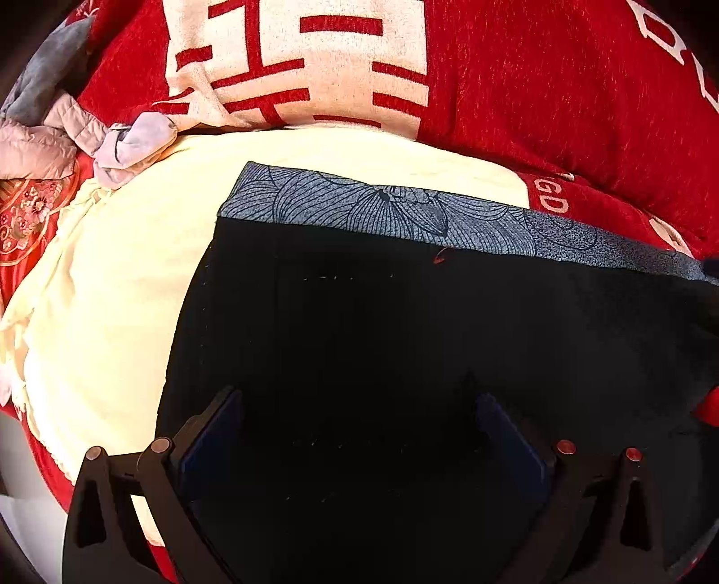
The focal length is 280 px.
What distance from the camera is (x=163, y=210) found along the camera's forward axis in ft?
0.633

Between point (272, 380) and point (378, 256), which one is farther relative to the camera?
point (378, 256)

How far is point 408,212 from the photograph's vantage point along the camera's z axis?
17.1 centimetres

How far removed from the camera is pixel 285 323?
0.138 meters

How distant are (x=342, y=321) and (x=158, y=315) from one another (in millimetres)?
126

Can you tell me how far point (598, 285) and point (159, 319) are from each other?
317 millimetres

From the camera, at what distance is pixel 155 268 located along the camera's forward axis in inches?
6.54

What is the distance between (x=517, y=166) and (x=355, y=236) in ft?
0.692

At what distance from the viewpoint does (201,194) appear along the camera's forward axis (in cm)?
20.1

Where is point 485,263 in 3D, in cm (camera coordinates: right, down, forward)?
(7.8, -2.7, 15.8)

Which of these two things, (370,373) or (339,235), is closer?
(370,373)

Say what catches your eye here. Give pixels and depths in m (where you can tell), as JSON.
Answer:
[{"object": "cream garment", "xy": [113, 292]}, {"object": "black pants", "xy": [382, 342], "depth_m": 0.136}, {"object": "grey-blue flower-print band", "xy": [396, 211]}, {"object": "crumpled pink-grey quilted garment", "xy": [68, 130]}]

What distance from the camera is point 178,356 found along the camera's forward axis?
5.09 inches

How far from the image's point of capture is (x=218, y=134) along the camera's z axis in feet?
0.836

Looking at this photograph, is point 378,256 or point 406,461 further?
point 378,256

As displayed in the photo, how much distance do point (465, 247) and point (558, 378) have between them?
9.9cm

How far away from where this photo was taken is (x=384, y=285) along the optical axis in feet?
0.489

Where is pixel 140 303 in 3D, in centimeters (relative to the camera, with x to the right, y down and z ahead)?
(-15.7, -0.3, 15.3)
